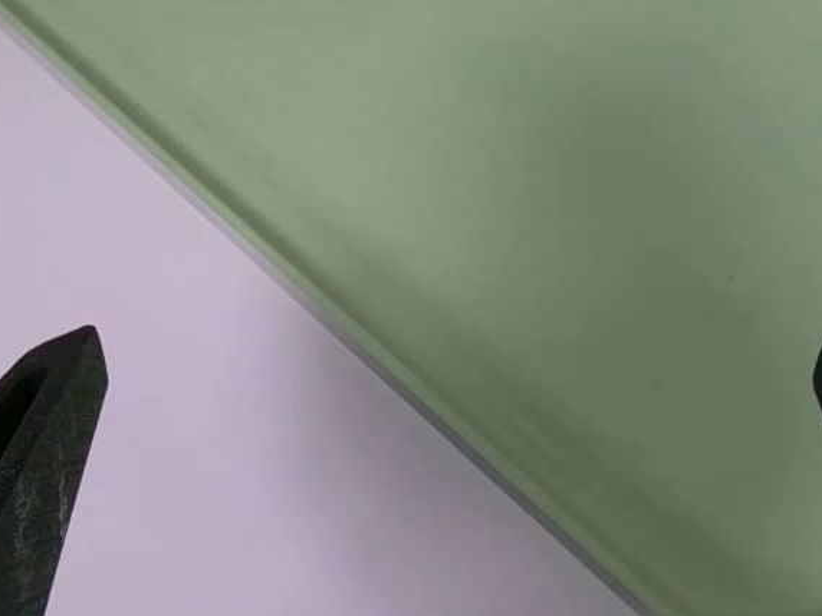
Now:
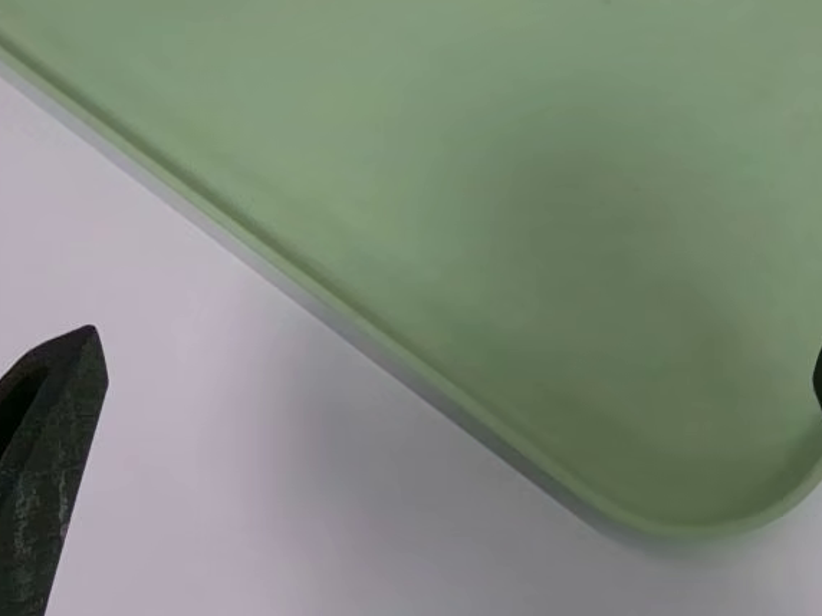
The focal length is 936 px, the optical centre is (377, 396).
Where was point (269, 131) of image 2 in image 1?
[341, 179]
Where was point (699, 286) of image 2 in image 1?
[784, 389]
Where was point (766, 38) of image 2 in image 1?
out of view
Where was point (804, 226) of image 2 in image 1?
out of view
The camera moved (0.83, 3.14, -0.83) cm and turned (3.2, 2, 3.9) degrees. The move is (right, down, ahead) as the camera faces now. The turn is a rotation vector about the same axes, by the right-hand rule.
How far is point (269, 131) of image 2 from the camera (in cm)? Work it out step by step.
In image 1: (341, 179)
Lens distortion: small
Corrected for the turn = (341, 179) rotated by (-3.2, -2, -3.9) degrees = (296, 237)
Disparity in y = 237 − 131 = 106 px
Pixels from centre = 237 − 396 = -159 px
Depth = (focal length × move down − pixels from centre × move ahead) / disparity = (936 × 3.14 − (-159) × (-0.83)) / 106 = (2939.04 − 131.97) / 106 = 2807.07 / 106 = 26.5 cm
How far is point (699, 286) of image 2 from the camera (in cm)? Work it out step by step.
In image 1: (784, 389)
Lens distortion: small
Corrected for the turn = (784, 389) rotated by (-3.2, -2, -3.9) degrees = (746, 415)
Disparity in y = 415 − 286 = 129 px
Pixels from centre = 415 − 396 = 19 px
Depth = (focal length × move down − pixels from centre × move ahead) / disparity = (936 × 3.14 − 19 × (-0.83)) / 129 = (2939.04 − (-15.77)) / 129 = 2954.81 / 129 = 22.9 cm
